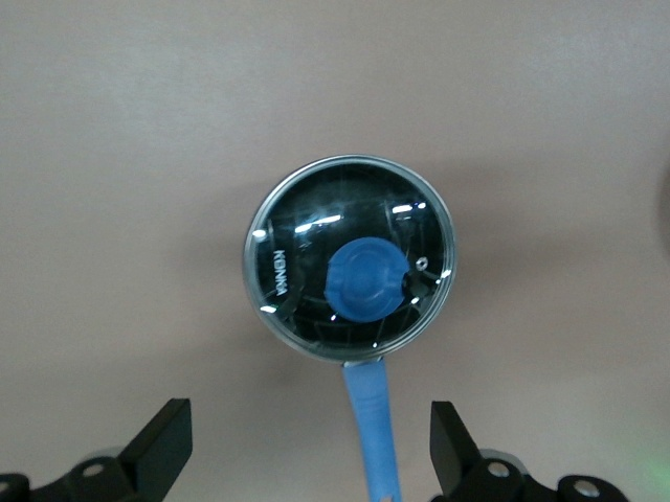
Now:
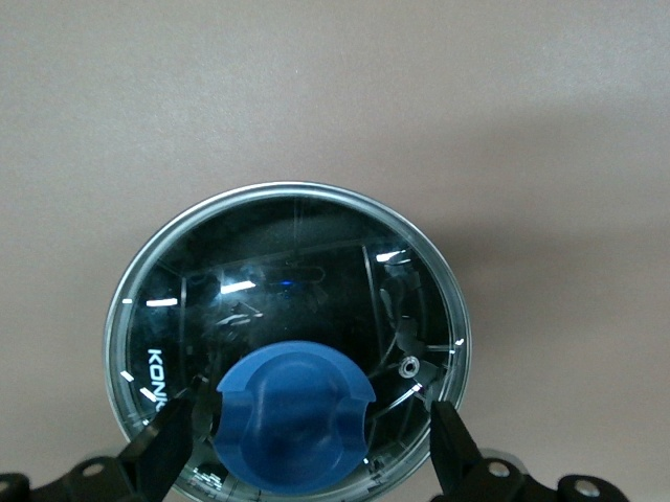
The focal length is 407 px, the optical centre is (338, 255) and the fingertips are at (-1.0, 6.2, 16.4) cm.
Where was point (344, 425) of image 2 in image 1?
[393, 279]
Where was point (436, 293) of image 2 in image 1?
[434, 225]
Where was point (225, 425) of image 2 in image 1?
[332, 281]
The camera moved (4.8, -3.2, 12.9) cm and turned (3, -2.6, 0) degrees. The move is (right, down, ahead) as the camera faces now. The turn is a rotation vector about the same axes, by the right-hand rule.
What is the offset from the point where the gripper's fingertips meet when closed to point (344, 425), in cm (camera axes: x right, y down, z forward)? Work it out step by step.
In image 1: (393, 279)
Lens distortion: small
With the camera's turn undone = (393, 279) rotated by (-3, 2.6, 0) degrees = (412, 301)
Shift in y = 301 - 425 = -124 px
Pixels from centre = 301 - 255 = 46 px
Depth = (focal length · move down - pixels from centre · move ahead) / shift = (407 · (-3.2) - 46 · 12.9) / (-124) = (-1302.4 - 593.4) / (-124) = -1895.8 / (-124) = 15.3 cm
Right of the camera = (x - centre x) · depth / focal length = (344 - 338) · 15.3 / 407 = 0.2 cm
Down from the camera = (y - centre y) · depth / focal length = (425 - 255) · 15.3 / 407 = 6.4 cm
Offset = (right, down, depth) - fingertips = (0.2, 6.4, 15.3) - (-1.0, 6.2, 16.4) = (1.2, 0.2, -1.1) cm
Between the fingers? yes
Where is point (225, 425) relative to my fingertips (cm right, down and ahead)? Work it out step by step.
In image 1: (332, 281)
Lens distortion: small
With the camera's turn undone = (332, 281) rotated by (-3, 2.6, 0) degrees = (350, 303)
Shift in x = 350 - 225 = 125 px
Pixels from centre = 350 - 338 = 12 px
Depth = (focal length · move right - pixels from centre · move ahead) / shift = (407 · 4.8 - 12 · 12.9) / 125 = (1953.6 - 154.8) / 125 = 1798.8 / 125 = 14.4 cm
Right of the camera = (x - centre x) · depth / focal length = (225 - 338) · 14.4 / 407 = -4.0 cm
Down from the camera = (y - centre y) · depth / focal length = (425 - 255) · 14.4 / 407 = 6.0 cm
Offset = (right, down, depth) - fingertips = (-4.0, 6.0, 14.4) - (-1.0, 6.2, 16.4) = (-3.0, -0.2, -2.0) cm
Between the fingers? maybe
